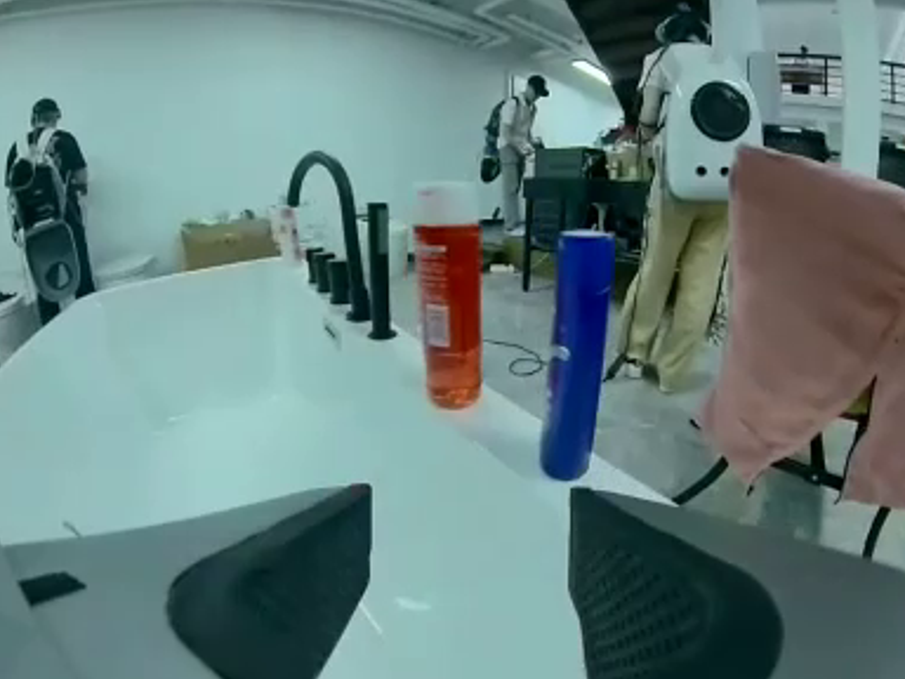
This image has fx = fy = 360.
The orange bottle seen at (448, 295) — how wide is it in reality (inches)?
about 2.3 in
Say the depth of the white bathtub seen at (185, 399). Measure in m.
about 0.965 m
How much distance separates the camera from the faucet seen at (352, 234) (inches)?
about 22.3 in
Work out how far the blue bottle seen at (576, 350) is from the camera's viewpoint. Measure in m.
about 0.221 m
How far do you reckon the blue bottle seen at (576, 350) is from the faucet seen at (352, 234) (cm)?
about 45.9 cm
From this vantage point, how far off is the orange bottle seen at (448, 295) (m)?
about 0.307 m
